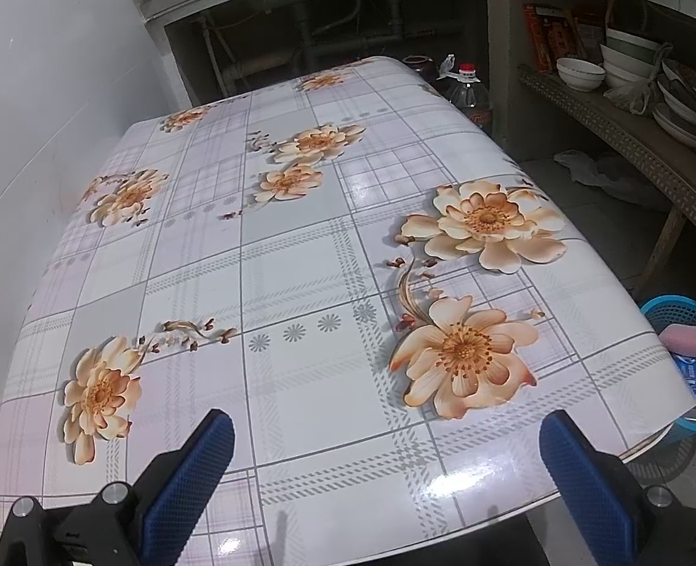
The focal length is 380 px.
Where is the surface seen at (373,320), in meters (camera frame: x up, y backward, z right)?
(-0.024, -0.241, 0.016)

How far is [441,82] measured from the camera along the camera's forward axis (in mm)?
1027

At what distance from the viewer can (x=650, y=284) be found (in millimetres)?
648

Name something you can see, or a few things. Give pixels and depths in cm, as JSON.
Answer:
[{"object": "flowered table", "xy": [284, 279], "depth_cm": 28.1}]

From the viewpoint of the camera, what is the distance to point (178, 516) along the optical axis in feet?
0.23

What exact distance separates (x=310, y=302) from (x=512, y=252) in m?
0.15

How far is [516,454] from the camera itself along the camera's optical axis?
0.17 meters

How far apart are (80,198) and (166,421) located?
504 millimetres

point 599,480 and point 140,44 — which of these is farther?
point 140,44

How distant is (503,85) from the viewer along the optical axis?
93.6cm

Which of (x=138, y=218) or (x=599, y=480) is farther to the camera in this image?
(x=138, y=218)

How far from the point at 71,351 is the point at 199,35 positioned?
1405 mm

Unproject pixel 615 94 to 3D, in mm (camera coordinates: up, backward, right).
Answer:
(449, -625, 589)

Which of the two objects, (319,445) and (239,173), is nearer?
(319,445)

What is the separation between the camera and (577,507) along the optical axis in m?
0.07

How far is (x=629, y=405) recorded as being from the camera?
0.531 ft

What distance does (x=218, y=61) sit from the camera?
1.31m

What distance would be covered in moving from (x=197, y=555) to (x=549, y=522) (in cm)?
58.0
